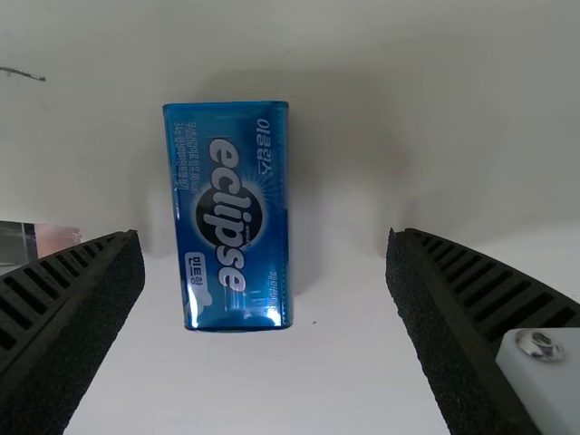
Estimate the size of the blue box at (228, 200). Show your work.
True size ≈ 7.4 cm
Endpoints: (225, 102), (232, 330)
Apparent size = √((232 − 225)² + (330 − 102)²) = 228 px
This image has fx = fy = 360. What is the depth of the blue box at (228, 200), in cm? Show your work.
Depth = focal length × true size ÷ apparent size = 360 × 7.4 ÷ 228 = 11.7 cm
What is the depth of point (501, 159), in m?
0.131
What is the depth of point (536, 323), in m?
0.070
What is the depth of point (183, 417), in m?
0.156
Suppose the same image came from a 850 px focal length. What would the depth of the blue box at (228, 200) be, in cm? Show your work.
Depth = focal length × true size ÷ apparent size = 850 × 7.4 ÷ 228 = 27.6 cm
